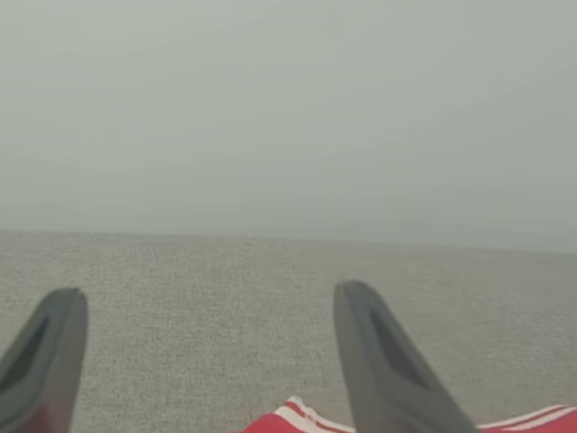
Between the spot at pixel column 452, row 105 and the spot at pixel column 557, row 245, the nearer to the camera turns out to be the spot at pixel column 452, row 105.
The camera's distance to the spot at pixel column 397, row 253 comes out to 0.460 meters.
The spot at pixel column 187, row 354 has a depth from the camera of 0.317 meters.
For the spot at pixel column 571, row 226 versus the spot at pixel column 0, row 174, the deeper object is the spot at pixel column 571, row 226.
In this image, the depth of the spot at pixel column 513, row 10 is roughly 0.582 meters.
